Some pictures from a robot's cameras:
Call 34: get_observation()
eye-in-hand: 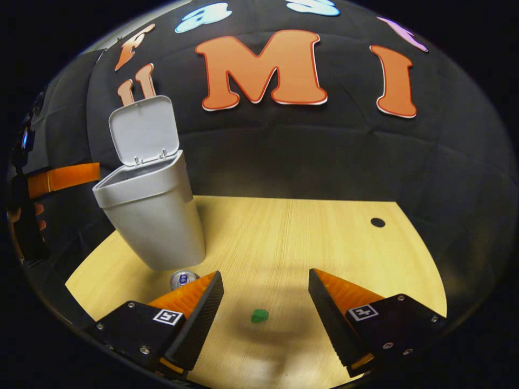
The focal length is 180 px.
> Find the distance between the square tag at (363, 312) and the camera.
0.058 m
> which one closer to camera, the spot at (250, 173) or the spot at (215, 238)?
the spot at (215, 238)
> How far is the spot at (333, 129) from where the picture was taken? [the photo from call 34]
0.435 m
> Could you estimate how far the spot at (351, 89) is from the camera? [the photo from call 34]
0.338 m
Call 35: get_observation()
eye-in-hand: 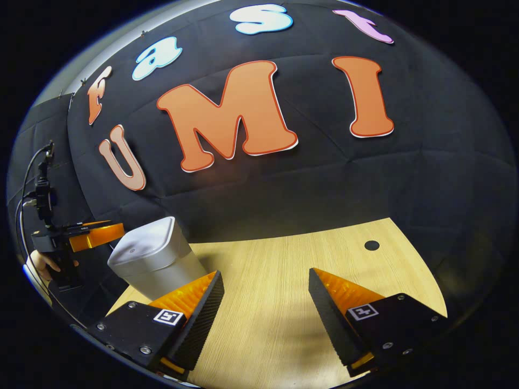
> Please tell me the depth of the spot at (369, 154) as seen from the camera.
0.424 m
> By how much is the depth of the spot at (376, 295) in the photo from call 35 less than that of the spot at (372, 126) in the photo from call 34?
0.317 m
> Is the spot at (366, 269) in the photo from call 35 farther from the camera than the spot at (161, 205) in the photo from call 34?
yes
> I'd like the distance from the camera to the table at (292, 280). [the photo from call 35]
0.443 m
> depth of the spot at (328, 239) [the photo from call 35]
0.578 m
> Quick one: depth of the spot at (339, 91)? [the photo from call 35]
0.339 m
